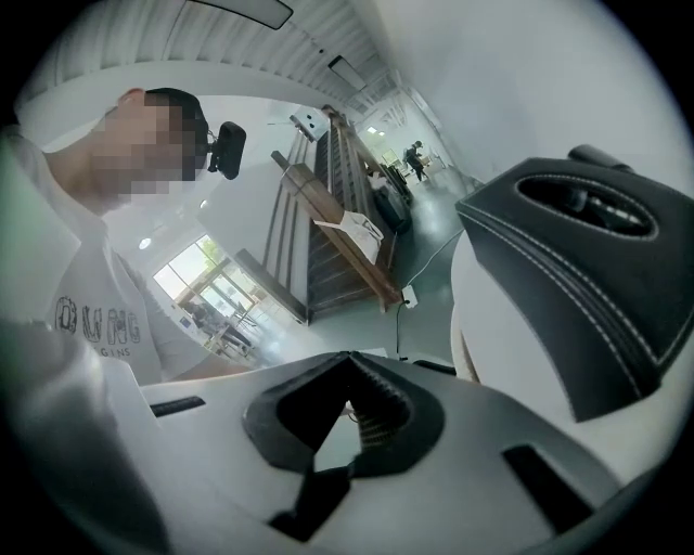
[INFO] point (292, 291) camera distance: 2.229 meters
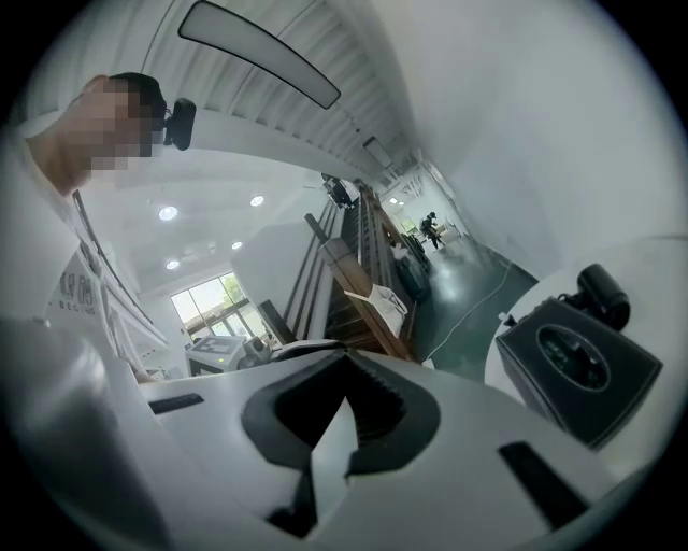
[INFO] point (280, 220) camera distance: 3.136 meters
